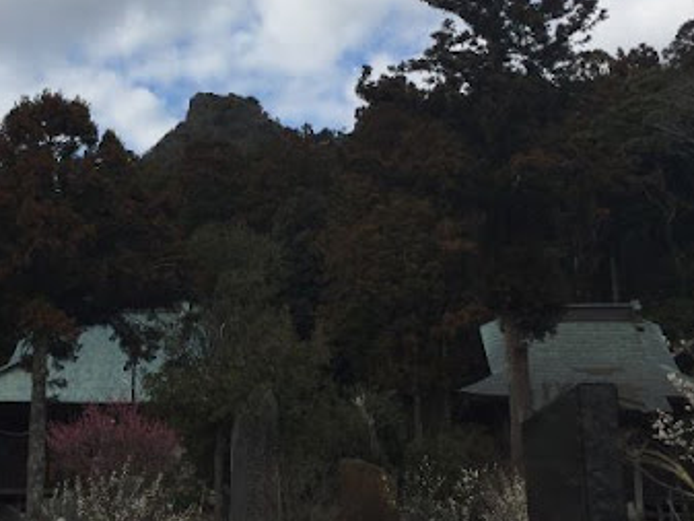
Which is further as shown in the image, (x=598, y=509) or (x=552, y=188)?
(x=552, y=188)

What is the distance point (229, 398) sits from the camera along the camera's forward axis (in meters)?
20.7

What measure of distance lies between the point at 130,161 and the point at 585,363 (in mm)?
19095

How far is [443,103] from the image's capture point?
1053 inches

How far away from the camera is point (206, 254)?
3050 cm

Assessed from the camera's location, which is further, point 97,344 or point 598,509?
point 97,344

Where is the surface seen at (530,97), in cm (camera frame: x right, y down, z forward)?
(438, -392, 2617)

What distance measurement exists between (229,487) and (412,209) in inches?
399

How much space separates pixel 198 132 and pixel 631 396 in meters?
33.1

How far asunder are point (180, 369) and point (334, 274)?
10.7 metres

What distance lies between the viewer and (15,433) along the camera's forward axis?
101 feet

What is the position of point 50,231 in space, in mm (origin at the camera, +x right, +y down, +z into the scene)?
(-4820, -459, 17180)

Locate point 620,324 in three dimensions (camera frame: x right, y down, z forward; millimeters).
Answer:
(8529, 1963, 34888)

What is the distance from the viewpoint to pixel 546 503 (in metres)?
8.74

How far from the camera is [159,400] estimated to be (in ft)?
72.3

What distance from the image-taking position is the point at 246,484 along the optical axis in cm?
1986

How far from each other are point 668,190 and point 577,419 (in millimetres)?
33434

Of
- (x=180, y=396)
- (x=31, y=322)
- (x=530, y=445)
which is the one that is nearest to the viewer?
(x=530, y=445)

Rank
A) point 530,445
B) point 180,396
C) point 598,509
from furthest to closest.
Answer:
1. point 180,396
2. point 530,445
3. point 598,509

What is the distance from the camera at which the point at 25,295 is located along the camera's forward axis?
17884mm

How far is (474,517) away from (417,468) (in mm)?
2777

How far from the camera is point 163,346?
77.5 ft
